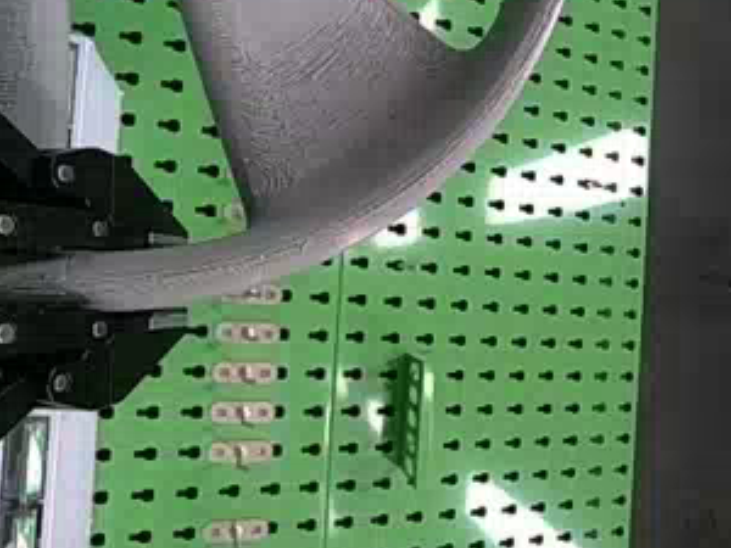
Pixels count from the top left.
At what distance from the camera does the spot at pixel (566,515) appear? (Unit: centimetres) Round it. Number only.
77

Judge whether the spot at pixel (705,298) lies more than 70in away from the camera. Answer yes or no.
No

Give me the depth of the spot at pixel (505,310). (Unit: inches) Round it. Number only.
30

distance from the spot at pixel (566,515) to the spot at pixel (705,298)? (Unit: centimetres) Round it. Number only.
48

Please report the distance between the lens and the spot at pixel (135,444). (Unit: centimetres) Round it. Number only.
63

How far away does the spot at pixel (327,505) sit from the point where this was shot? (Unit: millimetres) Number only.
685

